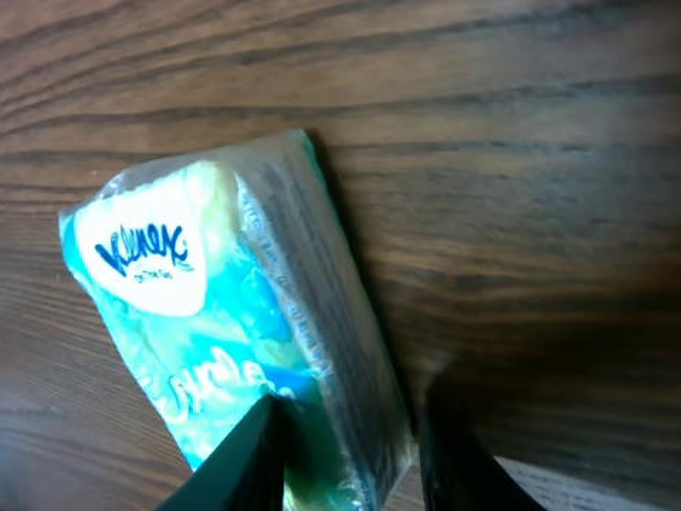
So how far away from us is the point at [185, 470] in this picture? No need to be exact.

18 cm

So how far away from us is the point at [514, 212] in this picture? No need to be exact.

7 cm

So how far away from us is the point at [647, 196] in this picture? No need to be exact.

6 cm

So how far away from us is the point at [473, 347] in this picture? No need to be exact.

8 cm

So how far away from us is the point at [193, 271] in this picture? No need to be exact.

7 cm

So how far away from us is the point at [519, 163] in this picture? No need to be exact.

7 cm

